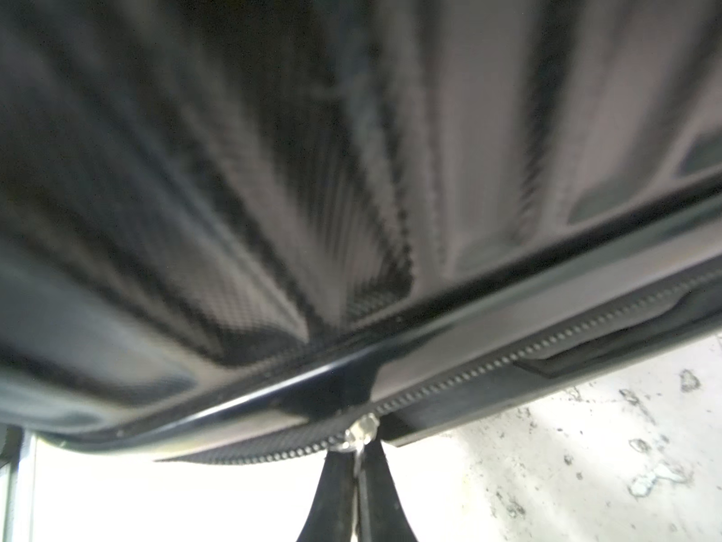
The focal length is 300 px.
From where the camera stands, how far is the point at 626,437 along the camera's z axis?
5.79 inches

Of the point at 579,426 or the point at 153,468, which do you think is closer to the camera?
the point at 579,426

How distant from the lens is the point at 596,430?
0.15 m

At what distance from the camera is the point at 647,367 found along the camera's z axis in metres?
0.16

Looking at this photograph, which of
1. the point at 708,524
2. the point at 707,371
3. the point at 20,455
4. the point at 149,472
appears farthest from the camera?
the point at 20,455

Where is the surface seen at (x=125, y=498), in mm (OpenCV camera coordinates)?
(-145, 130, 182)

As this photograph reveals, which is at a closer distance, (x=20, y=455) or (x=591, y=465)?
(x=591, y=465)

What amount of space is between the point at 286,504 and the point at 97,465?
0.14m

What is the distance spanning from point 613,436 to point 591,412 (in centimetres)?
1.1

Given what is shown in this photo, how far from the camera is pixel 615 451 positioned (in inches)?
5.73

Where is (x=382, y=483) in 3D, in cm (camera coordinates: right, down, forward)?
(0.5, 4.7, 7.3)

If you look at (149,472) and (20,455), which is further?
(20,455)

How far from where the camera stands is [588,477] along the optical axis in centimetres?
14.3

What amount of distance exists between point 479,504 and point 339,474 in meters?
0.11

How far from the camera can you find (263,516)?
0.530 feet

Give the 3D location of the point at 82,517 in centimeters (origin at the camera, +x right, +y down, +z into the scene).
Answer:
(-17.2, 14.1, 18.3)

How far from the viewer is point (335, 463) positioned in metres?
0.08

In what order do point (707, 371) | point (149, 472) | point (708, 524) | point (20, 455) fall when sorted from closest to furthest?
point (708, 524), point (707, 371), point (149, 472), point (20, 455)

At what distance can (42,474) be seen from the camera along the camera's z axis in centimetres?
20.3

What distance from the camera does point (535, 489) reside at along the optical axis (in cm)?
14.5

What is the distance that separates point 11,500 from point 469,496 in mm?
297

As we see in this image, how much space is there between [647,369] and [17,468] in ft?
1.33

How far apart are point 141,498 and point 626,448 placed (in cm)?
26.2
